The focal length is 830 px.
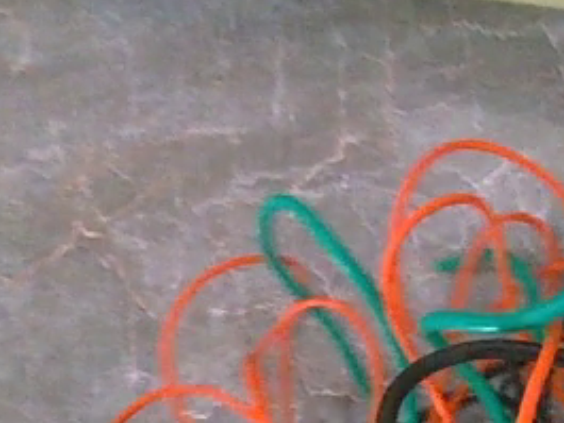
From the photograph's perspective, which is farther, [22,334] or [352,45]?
[22,334]

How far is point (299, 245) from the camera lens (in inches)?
8.79

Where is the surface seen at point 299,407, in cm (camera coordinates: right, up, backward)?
(0.5, -5.2, -21.7)

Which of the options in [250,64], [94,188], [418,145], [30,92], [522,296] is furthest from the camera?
[30,92]

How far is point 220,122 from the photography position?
24.6cm

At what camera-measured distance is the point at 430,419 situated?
0.579 ft

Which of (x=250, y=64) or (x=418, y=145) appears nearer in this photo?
(x=418, y=145)

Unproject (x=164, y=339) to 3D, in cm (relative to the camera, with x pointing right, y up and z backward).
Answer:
(-3.4, -3.8, -25.1)

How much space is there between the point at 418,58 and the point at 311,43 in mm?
34

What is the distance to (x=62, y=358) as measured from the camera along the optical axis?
0.916 feet

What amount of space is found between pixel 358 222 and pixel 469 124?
1.49 inches

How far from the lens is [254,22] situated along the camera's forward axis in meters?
0.242

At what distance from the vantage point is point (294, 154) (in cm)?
22.7

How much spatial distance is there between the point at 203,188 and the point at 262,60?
0.040m

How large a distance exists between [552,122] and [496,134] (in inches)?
0.53

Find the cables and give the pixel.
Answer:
[443, 381]

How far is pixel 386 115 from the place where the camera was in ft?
0.690

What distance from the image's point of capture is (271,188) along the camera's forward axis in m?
0.231
